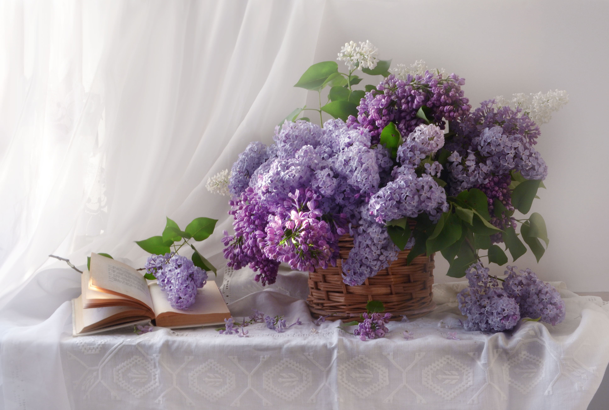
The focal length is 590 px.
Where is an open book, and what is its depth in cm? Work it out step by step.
Location: (136, 301)
Edges: (73, 300), (229, 312)
Size in pixels = sqrt((229 - 73)^2 + (312 - 300)^2) = 156 px
Real size: about 26.4 cm
Depth = focal length * real size / size in pixels = 590 * 26.4 / 156 = 99.8 cm
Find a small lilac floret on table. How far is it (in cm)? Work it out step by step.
Location: (372, 326)
Edges: (356, 335), (390, 316)
Size in pixels = sqrt((390 - 356)^2 + (335 - 316)^2) = 39 px
Real size: about 6.1 cm
Depth = focal length * real size / size in pixels = 590 * 6.1 / 39 = 92.3 cm
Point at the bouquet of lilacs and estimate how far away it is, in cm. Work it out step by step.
Location: (390, 173)
Edges: (212, 190), (536, 151)
Size in pixels = sqrt((536 - 212)^2 + (190 - 151)^2) = 326 px
Real size: about 51.4 cm
Depth = focal length * real size / size in pixels = 590 * 51.4 / 326 = 93.0 cm
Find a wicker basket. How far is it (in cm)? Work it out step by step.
Location: (377, 287)
Edges: (309, 293), (432, 283)
Size in pixels = sqrt((432 - 309)^2 + (293 - 283)^2) = 123 px
Real size: about 21.1 cm
Depth = focal length * real size / size in pixels = 590 * 21.1 / 123 = 101.2 cm
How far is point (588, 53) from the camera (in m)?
1.246
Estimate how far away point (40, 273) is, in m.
1.087
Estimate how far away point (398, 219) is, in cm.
86.7
